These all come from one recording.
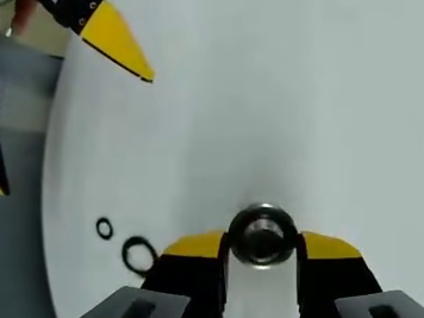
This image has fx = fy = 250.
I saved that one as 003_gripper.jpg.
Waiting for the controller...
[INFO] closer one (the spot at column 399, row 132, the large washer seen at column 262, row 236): large washer seen at column 262, row 236
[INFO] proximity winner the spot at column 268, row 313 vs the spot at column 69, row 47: spot at column 268, row 313
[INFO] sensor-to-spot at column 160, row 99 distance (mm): 203
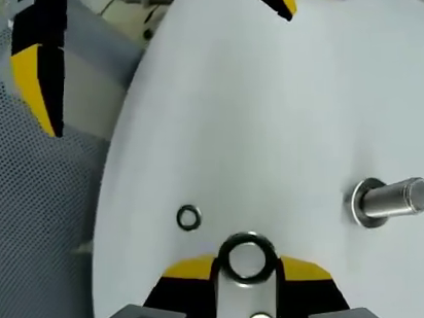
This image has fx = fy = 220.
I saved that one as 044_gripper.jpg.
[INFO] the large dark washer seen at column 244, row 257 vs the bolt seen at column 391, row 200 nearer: bolt
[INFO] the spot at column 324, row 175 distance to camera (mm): 144
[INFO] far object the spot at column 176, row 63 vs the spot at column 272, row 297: spot at column 176, row 63
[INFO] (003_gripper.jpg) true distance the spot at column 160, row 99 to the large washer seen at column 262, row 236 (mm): 137
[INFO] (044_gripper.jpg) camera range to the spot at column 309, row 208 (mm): 140
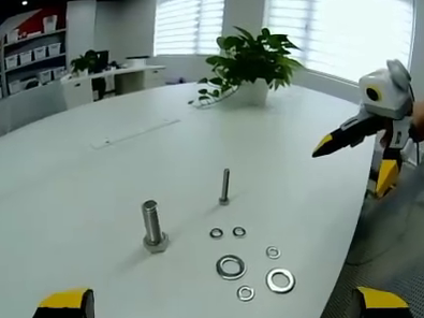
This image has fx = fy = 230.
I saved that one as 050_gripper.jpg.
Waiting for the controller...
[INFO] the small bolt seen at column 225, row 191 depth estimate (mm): 355
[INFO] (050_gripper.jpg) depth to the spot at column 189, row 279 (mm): 233
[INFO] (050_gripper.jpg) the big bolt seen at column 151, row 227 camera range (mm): 249
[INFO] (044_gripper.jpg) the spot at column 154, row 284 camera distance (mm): 148
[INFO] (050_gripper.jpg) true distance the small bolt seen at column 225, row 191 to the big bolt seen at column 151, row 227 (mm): 142
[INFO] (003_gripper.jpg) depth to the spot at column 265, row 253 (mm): 126
